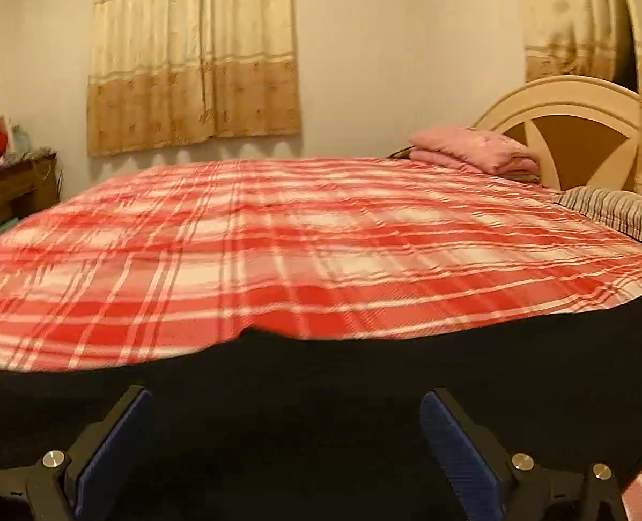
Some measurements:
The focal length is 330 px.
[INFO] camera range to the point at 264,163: 1265 millimeters
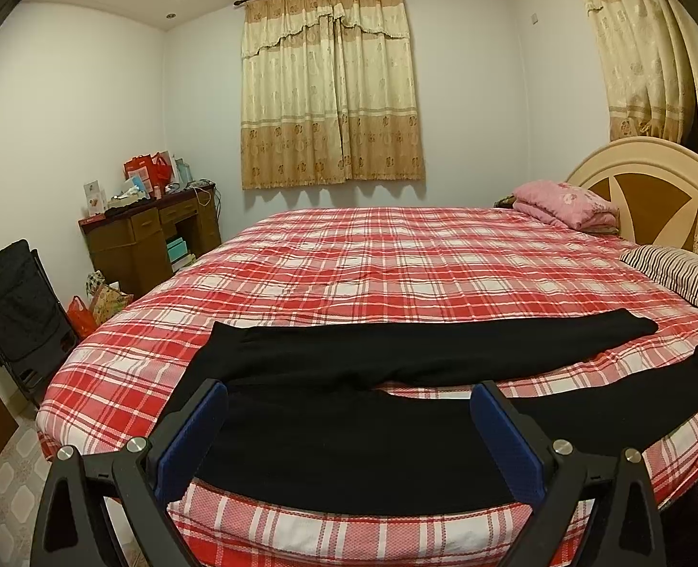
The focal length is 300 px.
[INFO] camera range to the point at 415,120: 2091 millimeters
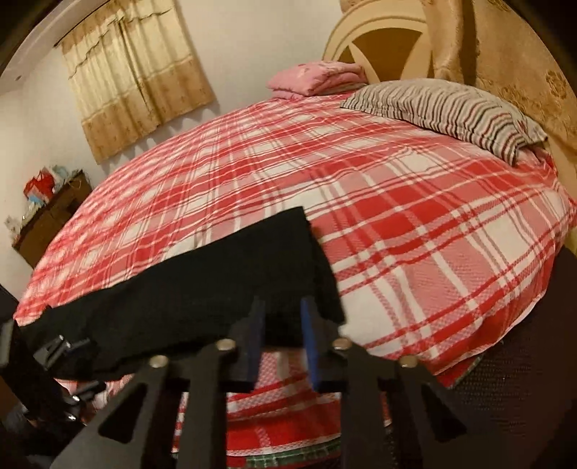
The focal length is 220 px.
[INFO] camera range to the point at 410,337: 103 millimeters
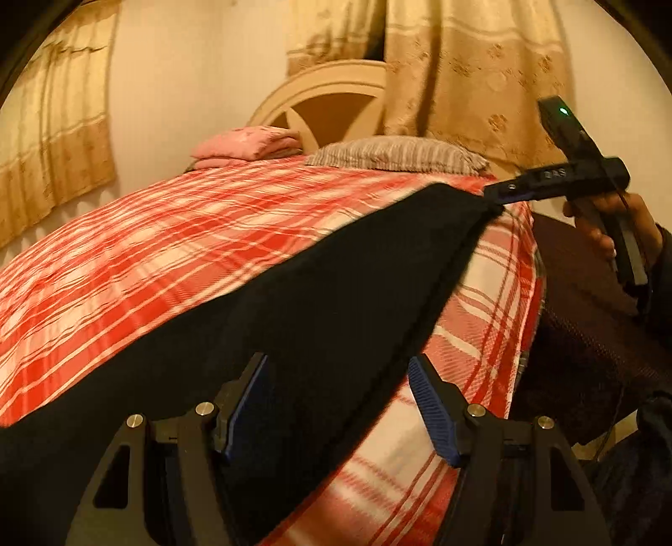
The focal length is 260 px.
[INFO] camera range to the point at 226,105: 1621 millimeters
